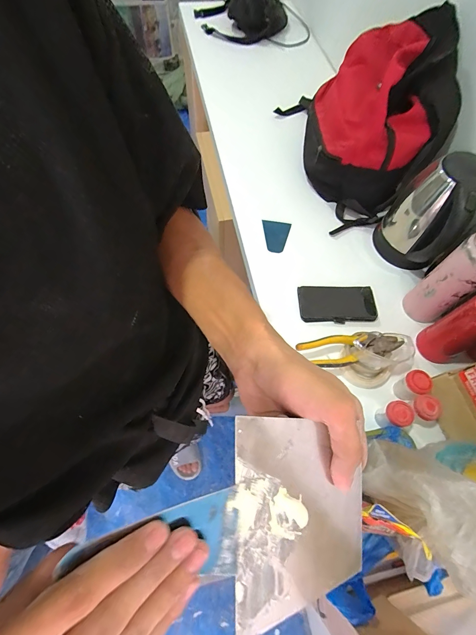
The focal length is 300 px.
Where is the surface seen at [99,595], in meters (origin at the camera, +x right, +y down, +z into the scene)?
(-0.066, 0.132, 0.146)

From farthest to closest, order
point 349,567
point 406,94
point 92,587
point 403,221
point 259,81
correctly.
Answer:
point 259,81 > point 403,221 > point 406,94 > point 349,567 > point 92,587

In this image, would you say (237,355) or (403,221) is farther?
(403,221)

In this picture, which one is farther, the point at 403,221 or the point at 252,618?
the point at 403,221

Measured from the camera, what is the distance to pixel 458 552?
30.8 centimetres

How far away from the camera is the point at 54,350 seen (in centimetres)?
23.3

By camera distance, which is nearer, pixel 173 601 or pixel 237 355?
pixel 173 601

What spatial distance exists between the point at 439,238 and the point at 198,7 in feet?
4.622

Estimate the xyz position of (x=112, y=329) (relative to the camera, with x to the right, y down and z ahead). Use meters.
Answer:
(-0.111, 0.010, 0.267)

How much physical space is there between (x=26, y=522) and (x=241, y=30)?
1611mm

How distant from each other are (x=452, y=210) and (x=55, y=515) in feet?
2.589

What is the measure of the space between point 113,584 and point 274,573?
107 mm

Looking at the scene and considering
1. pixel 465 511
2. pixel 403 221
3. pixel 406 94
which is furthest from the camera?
pixel 403 221

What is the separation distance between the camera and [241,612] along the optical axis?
0.194m

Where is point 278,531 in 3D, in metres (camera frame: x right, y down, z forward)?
(0.027, 0.141, 0.201)

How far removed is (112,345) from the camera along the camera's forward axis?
0.902ft

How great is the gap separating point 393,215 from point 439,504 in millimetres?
673

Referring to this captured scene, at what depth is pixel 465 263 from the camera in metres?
0.540

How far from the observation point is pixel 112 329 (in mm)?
268

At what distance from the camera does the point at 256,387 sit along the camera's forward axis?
0.227 m

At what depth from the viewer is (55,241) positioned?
0.624 feet

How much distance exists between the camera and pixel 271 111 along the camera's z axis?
3.340ft

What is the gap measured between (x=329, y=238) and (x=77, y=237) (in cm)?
72.8
